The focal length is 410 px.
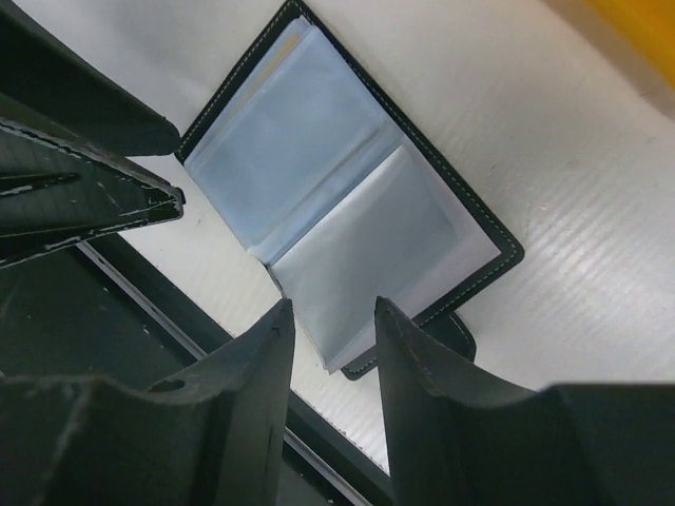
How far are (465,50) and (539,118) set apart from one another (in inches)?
1.62

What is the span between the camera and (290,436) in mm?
238

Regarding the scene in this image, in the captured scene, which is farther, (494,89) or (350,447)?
(350,447)

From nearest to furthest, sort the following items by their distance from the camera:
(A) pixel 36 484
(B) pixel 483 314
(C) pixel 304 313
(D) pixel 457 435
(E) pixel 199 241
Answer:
(A) pixel 36 484
(D) pixel 457 435
(B) pixel 483 314
(C) pixel 304 313
(E) pixel 199 241

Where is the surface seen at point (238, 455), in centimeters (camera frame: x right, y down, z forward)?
(-1.6, 3.3, 6.7)

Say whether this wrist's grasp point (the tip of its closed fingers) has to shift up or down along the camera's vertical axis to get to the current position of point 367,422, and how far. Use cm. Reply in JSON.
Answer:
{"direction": "down", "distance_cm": 6.9}

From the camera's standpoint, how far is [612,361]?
0.169 meters

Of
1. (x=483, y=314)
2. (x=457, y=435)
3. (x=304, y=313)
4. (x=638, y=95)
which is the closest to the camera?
(x=457, y=435)

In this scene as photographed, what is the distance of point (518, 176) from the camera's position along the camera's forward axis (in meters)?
0.169

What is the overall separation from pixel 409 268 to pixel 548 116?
0.084 meters

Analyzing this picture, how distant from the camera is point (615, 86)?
15.2cm

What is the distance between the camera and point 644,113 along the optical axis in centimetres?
15.1

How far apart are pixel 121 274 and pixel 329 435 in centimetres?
16.4

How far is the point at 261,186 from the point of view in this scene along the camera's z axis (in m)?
0.202

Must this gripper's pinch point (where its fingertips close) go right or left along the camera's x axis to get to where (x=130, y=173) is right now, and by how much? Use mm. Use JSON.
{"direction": "left", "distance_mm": 68}

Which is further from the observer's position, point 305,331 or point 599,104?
point 305,331

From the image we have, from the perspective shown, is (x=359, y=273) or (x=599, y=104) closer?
(x=599, y=104)

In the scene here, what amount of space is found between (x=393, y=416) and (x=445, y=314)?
8.9 centimetres

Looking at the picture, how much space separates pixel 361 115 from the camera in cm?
17.6

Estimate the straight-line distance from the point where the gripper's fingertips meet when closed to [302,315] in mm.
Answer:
67

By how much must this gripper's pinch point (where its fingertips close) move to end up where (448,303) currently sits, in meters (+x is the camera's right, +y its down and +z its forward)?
(0.051, 0.002, 0.034)

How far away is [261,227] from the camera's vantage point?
20.6 centimetres

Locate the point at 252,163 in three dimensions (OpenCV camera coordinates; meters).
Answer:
(-0.042, -0.046, 0.201)

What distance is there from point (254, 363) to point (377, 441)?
15.5cm

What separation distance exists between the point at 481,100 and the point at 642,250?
87 mm

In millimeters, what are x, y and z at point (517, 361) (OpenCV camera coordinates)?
(80, 46, 183)

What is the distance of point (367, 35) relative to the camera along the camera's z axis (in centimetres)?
18.1
